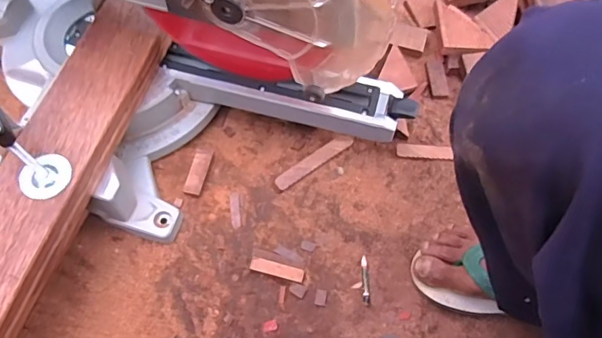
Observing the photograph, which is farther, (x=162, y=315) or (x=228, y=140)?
(x=228, y=140)

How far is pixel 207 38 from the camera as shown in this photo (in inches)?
24.99

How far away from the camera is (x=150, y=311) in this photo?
56.5cm

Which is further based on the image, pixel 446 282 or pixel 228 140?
pixel 228 140

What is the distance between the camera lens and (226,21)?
19.67 inches

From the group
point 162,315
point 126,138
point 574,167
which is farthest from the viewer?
point 126,138

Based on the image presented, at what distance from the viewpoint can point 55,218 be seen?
1.619 feet

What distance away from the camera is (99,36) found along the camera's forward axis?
0.602 m

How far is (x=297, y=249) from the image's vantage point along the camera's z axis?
61.1 centimetres

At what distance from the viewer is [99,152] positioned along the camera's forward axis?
538 millimetres

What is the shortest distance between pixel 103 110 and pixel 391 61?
0.413 meters

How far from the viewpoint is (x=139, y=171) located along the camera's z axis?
2.011 ft

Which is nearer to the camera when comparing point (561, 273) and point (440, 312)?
point (561, 273)

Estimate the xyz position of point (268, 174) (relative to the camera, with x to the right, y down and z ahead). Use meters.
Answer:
(-0.043, 0.008, 0.651)

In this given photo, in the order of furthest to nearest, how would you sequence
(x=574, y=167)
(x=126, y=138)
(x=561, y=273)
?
(x=126, y=138)
(x=561, y=273)
(x=574, y=167)

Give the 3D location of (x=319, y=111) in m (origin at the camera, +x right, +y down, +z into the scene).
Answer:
(0.023, -0.070, 0.605)

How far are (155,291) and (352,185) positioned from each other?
0.916ft

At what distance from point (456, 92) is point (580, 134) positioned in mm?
537

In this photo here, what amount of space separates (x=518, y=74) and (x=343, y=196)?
428 mm

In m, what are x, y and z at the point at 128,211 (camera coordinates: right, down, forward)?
(-0.207, 0.051, 0.589)

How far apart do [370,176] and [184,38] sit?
0.999ft

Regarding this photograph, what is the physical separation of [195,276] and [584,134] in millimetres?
476

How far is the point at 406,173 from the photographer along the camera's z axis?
2.188 feet
